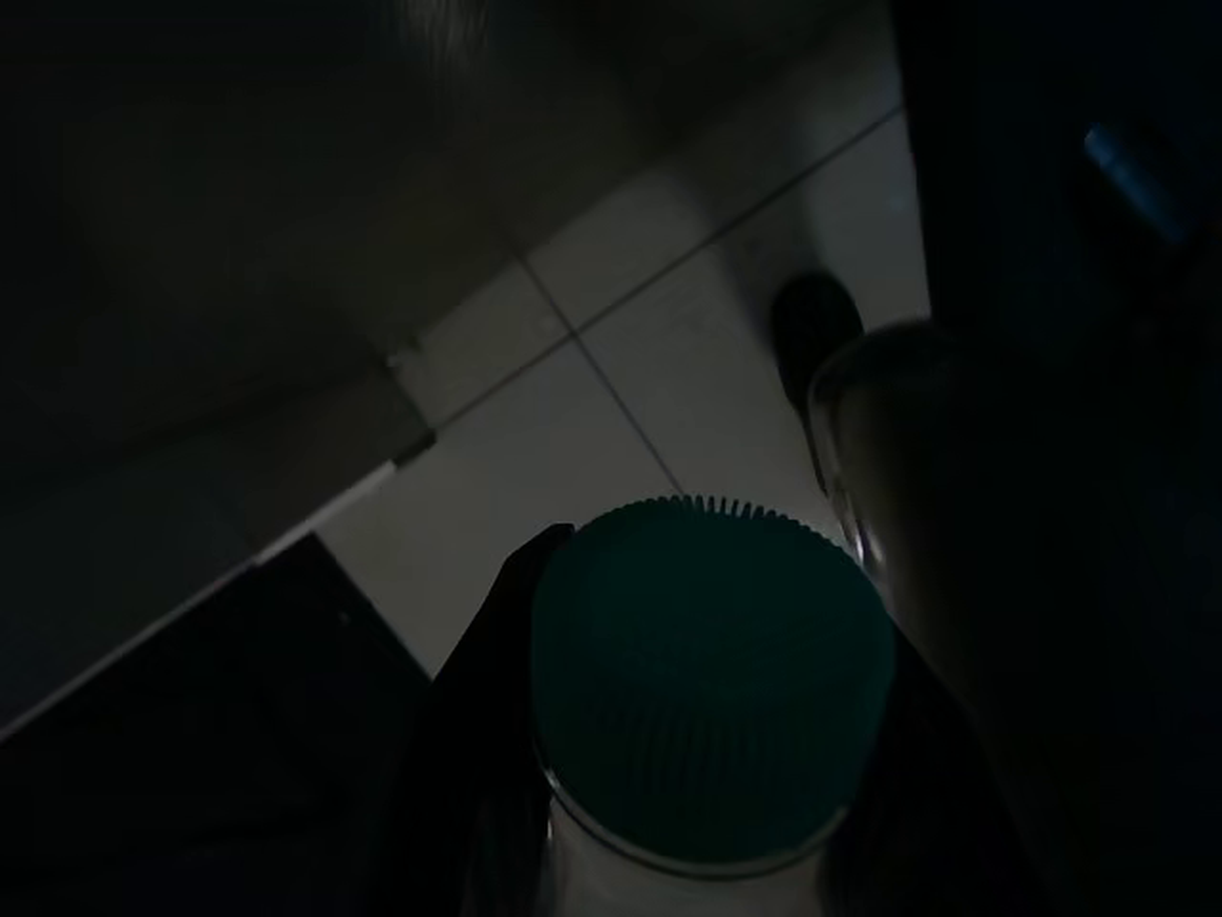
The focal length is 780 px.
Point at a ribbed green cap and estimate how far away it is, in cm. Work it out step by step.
Pixel: (711, 640)
Endpoints: (533, 638), (877, 724)
Size in pixels = sqrt((877 - 533)^2 + (724 - 638)^2) = 355 px
Physical size ≈ 3.1 cm
Depth = focal length * physical size / size in pixels = 780 * 3.1 / 355 = 6.8 cm
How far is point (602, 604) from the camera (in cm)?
7.2
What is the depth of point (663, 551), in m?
0.07
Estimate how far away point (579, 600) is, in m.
0.07
